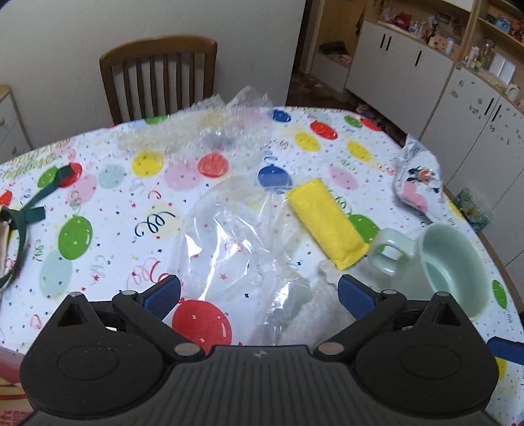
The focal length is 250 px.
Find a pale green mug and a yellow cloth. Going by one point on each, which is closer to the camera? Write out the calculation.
Pale green mug: pixel (441, 261), depth ≈ 17.5 cm
Yellow cloth: pixel (311, 202), depth ≈ 22.1 cm
Compare the depths: 17.5 < 22.1
Closer: pale green mug
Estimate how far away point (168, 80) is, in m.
0.802
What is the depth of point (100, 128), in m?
0.819
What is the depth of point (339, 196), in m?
0.263
